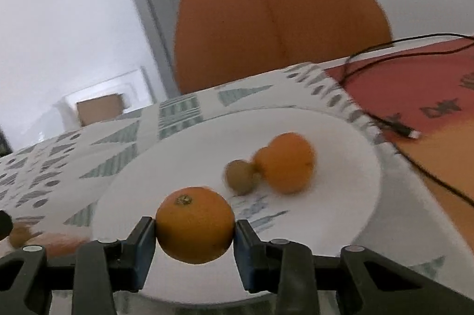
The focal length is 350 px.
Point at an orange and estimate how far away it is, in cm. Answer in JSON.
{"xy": [195, 225], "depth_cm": 12.0}
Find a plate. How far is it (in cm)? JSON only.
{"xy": [334, 133], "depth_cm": 24.6}
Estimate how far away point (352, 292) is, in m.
0.07
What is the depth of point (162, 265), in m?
0.22
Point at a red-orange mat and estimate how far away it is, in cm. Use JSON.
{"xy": [466, 133], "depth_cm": 24.5}
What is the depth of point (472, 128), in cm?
24.7
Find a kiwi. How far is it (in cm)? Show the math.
Pixel: (242, 178)
Endpoints: (232, 161), (250, 192)
Span in the image = √((250 - 232)² + (192 - 161)²) = 36 px
True span ≈ 2.8 cm
Depth = focal length · true span / span in the image = 350 · 2.8 / 36 = 27.2 cm
